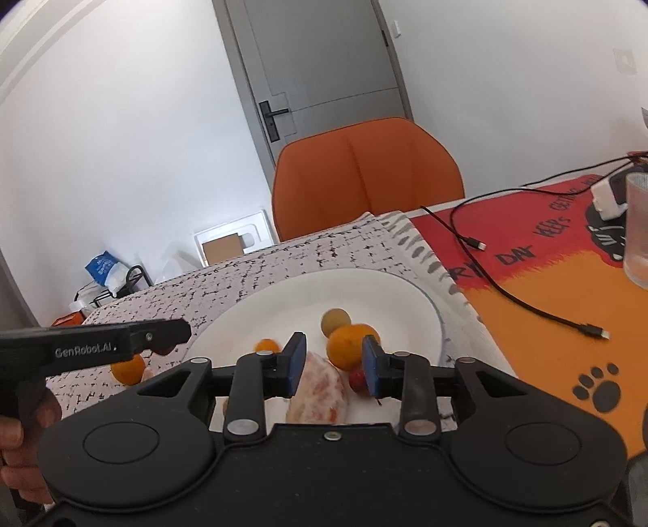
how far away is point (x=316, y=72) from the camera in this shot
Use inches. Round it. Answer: Close to 54in.
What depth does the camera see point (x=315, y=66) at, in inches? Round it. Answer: The camera is 54in from point (x=315, y=66).
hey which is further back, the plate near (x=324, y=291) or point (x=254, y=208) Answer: The farther one is point (x=254, y=208).
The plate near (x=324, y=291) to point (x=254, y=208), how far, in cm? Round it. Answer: approx 151cm
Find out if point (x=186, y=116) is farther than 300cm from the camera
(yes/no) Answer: no
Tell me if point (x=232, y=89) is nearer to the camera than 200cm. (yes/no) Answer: yes
